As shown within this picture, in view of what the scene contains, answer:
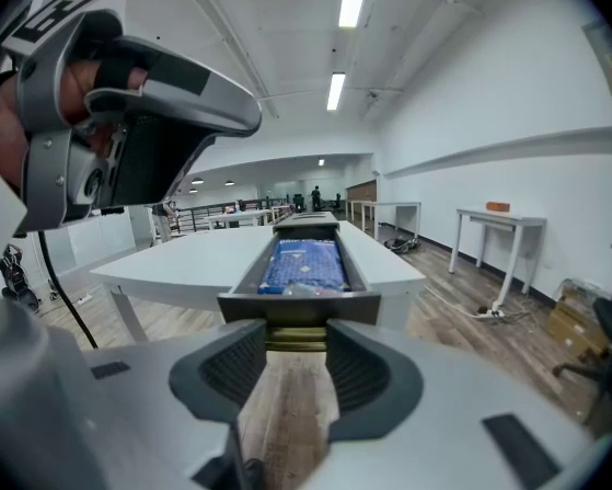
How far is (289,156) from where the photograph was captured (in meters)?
4.291

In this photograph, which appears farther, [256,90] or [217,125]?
[256,90]

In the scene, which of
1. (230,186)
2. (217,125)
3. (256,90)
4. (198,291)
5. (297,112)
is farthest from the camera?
(230,186)

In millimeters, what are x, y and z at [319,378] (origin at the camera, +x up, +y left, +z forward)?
(-706, -76, 743)

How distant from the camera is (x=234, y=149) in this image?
4236 millimetres

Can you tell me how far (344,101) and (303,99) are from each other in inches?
39.04

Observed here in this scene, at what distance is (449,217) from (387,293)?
2919 millimetres

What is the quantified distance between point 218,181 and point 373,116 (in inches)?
209.94

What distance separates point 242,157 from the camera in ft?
14.143

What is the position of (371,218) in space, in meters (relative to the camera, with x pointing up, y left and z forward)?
(0.880, -2.236, 5.394)

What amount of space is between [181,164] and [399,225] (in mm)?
4400

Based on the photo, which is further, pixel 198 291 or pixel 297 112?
pixel 297 112

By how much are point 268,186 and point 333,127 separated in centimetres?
307.1

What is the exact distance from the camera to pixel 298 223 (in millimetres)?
281

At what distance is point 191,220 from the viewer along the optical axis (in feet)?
16.260

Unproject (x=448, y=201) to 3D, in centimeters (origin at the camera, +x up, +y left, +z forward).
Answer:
(65.9, -222.1, 209.0)

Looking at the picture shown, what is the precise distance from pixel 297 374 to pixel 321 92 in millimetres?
4714

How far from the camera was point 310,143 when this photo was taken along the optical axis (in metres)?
4.169

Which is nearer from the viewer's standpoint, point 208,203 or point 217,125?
point 217,125

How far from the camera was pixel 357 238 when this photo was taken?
0.430 meters

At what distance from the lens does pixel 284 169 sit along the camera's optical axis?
5.277m

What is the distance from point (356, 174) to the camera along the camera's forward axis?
18.216 ft

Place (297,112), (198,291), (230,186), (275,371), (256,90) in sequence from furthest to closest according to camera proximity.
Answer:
(230,186)
(297,112)
(256,90)
(275,371)
(198,291)
